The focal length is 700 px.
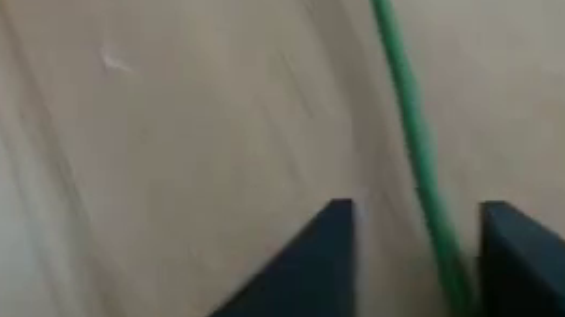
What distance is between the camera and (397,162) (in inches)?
4.53

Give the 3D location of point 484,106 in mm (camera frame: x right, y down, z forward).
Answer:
(35, -9, 119)

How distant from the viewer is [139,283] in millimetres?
110

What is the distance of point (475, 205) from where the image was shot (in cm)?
11.0

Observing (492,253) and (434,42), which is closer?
(492,253)

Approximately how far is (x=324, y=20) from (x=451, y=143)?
3.6cm

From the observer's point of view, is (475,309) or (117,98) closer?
(475,309)

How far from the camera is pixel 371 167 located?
0.378 feet

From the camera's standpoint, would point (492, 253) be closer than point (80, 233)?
Yes

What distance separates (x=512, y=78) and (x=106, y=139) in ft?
0.234

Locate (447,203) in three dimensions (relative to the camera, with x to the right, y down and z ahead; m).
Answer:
(0.026, 0.007, 0.110)

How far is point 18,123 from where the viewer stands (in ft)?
0.415

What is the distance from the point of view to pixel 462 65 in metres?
0.124

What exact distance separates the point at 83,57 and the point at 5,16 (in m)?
0.019

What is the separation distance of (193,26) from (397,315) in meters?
0.067

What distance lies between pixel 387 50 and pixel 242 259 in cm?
4.6

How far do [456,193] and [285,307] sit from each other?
0.049 meters

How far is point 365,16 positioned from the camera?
0.435 ft

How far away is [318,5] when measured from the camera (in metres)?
0.135

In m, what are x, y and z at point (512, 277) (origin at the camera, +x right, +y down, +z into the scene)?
(0.029, 0.015, 0.085)

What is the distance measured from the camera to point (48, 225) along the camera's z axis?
0.117 m
